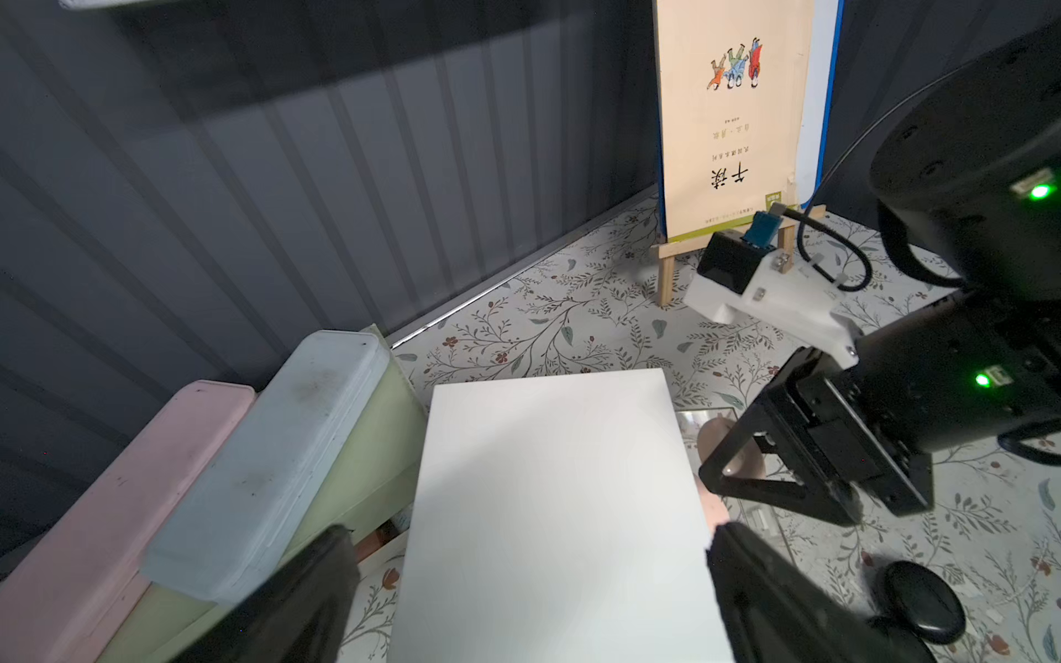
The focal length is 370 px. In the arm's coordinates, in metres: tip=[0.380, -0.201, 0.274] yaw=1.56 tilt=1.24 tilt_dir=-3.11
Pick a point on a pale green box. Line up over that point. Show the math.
Pale green box: at (367, 459)
Where the gripper would land: (560, 621)
Gap right in the picture ≈ -0.149 m
Gap up in the picture ≈ 0.106 m
Picture right, in the arm's axes = (cos(yaw), sin(yaw)) = (cos(1.56), sin(1.56)) = (0.011, 1.000)
Picture up, in the arm's axes = (-sin(yaw), cos(yaw)) = (-1.000, 0.011)
Move = gap right × picture right + gap up × picture up = -0.149 × (0.011, 1.000) + 0.106 × (-1.000, 0.011) = (-0.108, -0.148) m
New position = tip + move = (0.380, -0.201) + (-0.108, -0.148) = (0.272, -0.349) m
Distance to move = √((-0.108)² + (-0.148)²) = 0.183 m
Lined up before the move (within 0.02 m)? 0.183 ≥ 0.02, so no
